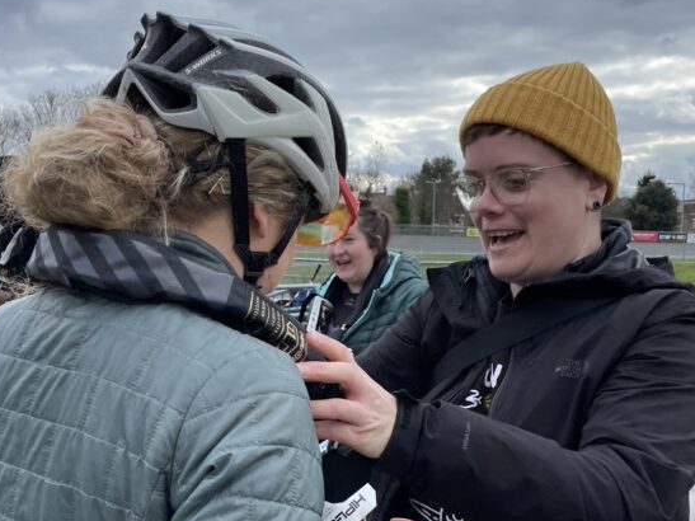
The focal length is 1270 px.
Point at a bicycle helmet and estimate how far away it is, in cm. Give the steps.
Location: (240, 109)
Opposite edges: (144, 18), (336, 203)
Size in pixels = √((336 − 144)² + (203 − 18)²) = 267 px
Physical size ≈ 25.0 cm
Distance from the camera = focal length × physical size / size in pixels = 1270 × 25.0 / 267 = 118.9 cm
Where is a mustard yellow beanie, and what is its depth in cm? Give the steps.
Location: (557, 116)
Opposite edges: (489, 87), (620, 148)
Size in pixels = √((620 − 489)² + (148 − 87)²) = 145 px
Physical size ≈ 16.4 cm
Distance from the camera = focal length × physical size / size in pixels = 1270 × 16.4 / 145 = 143.6 cm
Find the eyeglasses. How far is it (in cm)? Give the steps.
Location: (507, 183)
Opposite edges: (465, 193), (572, 165)
Size in pixels = √((572 − 465)² + (193 − 165)²) = 111 px
Physical size ≈ 12.9 cm
Distance from the camera = focal length × physical size / size in pixels = 1270 × 12.9 / 111 = 147.6 cm
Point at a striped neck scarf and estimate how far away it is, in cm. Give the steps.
Location: (159, 281)
Opposite edges: (40, 242), (300, 328)
Size in pixels = √((300 − 40)² + (328 − 242)²) = 274 px
Physical size ≈ 23.5 cm
Distance from the camera = focal length × physical size / size in pixels = 1270 × 23.5 / 274 = 108.9 cm
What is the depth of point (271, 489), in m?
1.04
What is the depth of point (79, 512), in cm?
108.3
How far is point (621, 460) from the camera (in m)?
1.28
